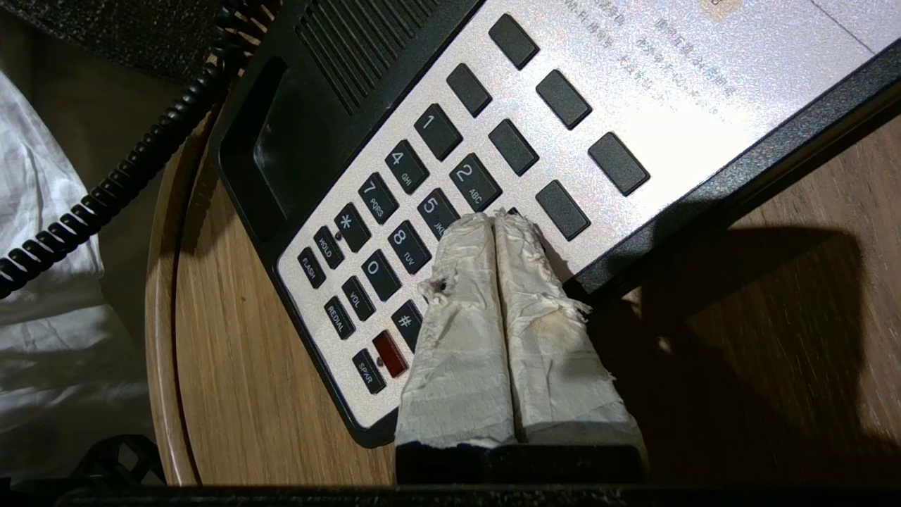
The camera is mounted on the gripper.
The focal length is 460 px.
Query: what is distance of the keypad seen at 476,185 to the camera
Round it. Answer in a sentence.
Result: Looking through the camera, the keypad seen at 476,185 is about 13 centimetres away.
